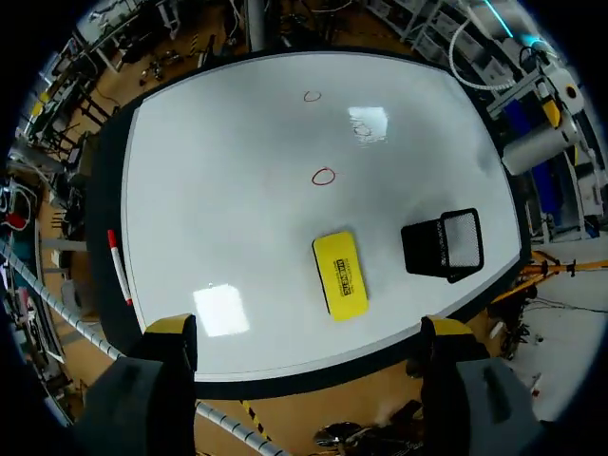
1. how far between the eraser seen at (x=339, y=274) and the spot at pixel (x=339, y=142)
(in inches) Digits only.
7.8
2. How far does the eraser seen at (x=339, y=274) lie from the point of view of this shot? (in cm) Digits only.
23.7
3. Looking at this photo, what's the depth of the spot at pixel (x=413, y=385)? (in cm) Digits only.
101.7
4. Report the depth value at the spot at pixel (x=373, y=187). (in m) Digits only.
0.283
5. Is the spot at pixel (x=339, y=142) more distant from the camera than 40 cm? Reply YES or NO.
NO
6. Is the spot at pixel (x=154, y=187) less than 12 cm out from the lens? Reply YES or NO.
NO
